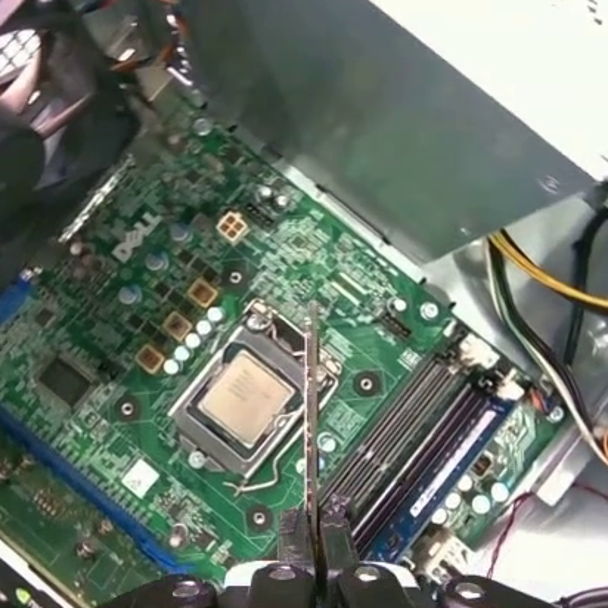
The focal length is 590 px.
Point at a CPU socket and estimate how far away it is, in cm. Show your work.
Position in the image: (244, 403)
Edges: (209, 363), (294, 429)
Size in pixels = sqrt((294 - 209)^2 + (429 - 363)^2) = 108 px
Physical size: about 4.7 cm
Depth = focal length * physical size / size in pixels = 590 * 4.7 / 108 = 25.7 cm
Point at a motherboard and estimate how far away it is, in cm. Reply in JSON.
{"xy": [109, 421], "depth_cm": 25.7}
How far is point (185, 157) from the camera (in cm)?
26.6
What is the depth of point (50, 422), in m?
0.257
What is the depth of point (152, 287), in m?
0.261
